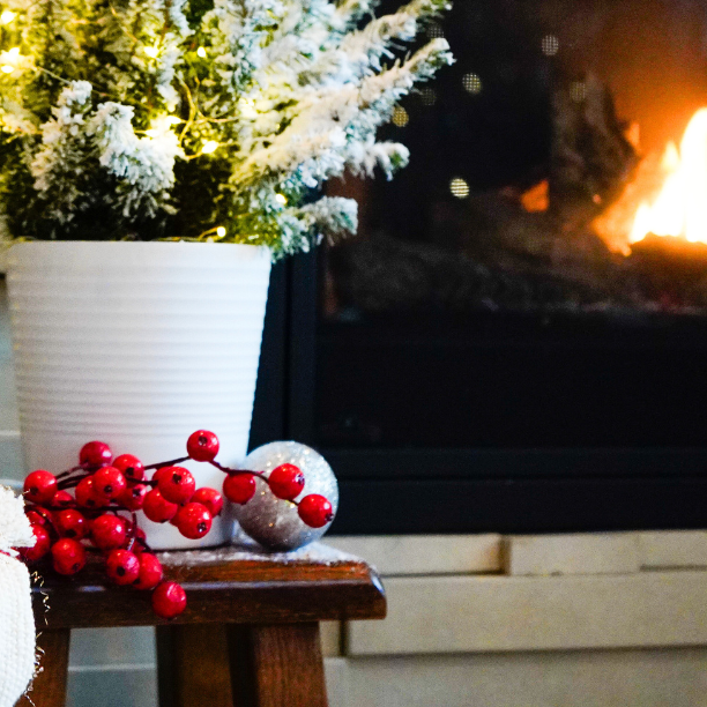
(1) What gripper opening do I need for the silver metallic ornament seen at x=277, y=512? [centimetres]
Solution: About 6 cm, judging by the image.
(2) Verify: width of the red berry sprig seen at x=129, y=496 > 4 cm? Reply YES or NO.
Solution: YES.
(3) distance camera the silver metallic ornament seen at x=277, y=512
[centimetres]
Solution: 121 cm from the camera.
